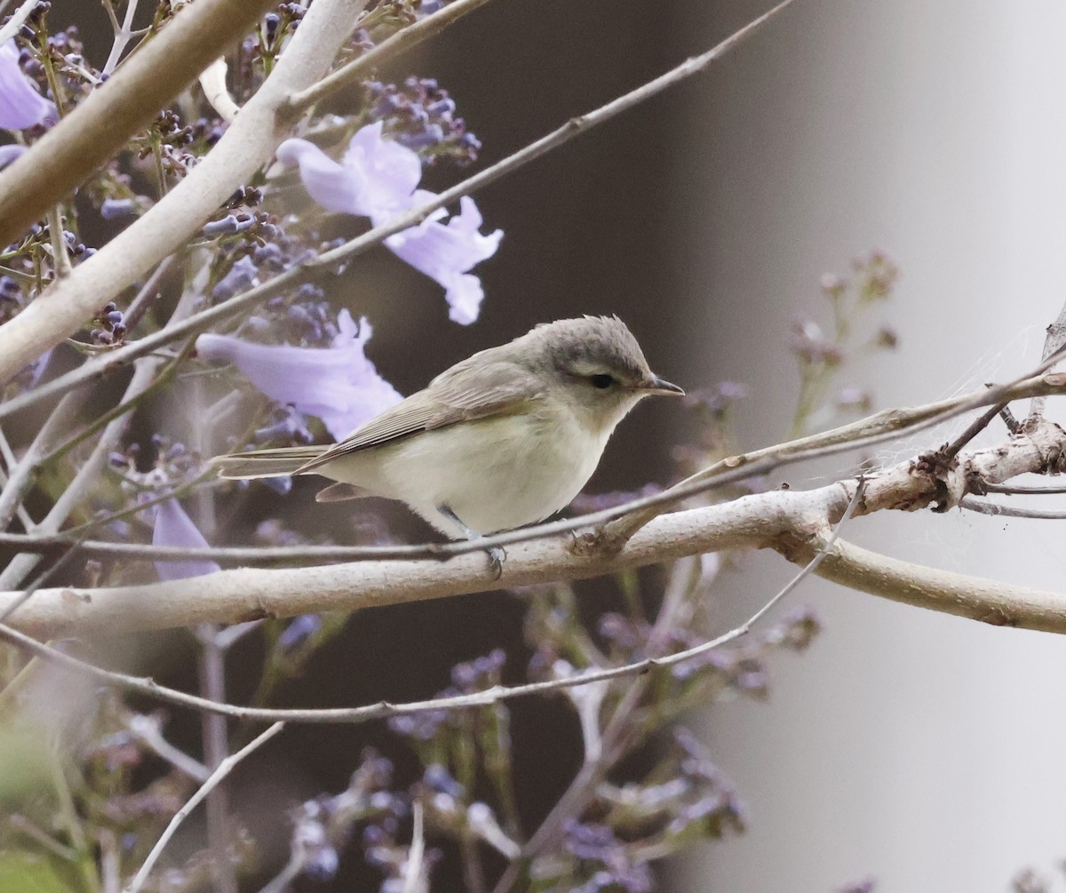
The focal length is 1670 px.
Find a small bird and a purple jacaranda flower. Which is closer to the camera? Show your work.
Small bird: at (486, 432), depth ≈ 47.2 cm
Purple jacaranda flower: at (393, 194), depth ≈ 36.2 cm
Comparison: 36.2 < 47.2
Answer: purple jacaranda flower
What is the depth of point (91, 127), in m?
0.27
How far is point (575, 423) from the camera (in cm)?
47.2
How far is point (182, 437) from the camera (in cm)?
41.0
